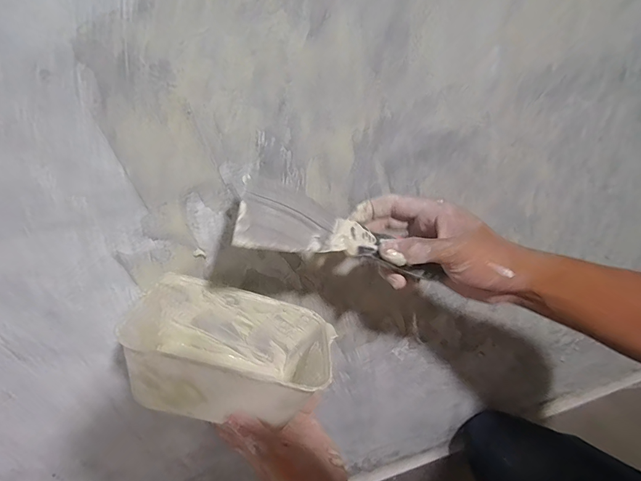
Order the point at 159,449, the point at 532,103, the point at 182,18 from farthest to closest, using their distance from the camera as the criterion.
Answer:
the point at 159,449 > the point at 532,103 > the point at 182,18

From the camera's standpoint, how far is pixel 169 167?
0.322 m

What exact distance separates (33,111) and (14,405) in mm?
324

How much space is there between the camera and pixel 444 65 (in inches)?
13.52

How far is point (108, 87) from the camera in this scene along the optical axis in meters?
0.281

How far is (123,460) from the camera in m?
0.483

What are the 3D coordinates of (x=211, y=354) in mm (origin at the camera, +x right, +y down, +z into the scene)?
(-113, 119, 378)

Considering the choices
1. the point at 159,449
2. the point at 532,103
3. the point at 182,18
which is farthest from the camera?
the point at 159,449

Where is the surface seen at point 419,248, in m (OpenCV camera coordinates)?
(0.080, 0.007, 0.293)

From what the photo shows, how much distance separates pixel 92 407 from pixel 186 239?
0.249 meters

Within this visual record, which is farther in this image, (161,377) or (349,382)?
(349,382)

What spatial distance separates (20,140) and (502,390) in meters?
0.771

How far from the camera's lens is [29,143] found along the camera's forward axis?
0.283m

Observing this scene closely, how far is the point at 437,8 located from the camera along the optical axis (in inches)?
12.53

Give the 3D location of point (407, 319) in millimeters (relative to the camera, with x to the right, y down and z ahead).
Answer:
(121, 111, 509)

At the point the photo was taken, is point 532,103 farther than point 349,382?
No

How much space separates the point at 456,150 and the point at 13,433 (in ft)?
1.938

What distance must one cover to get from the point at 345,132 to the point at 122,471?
0.532 meters

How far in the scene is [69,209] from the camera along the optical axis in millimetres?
315

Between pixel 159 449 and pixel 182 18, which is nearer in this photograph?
pixel 182 18

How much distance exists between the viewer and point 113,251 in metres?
0.344

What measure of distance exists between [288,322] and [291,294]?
0.051 meters

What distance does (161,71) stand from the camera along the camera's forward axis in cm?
28.6
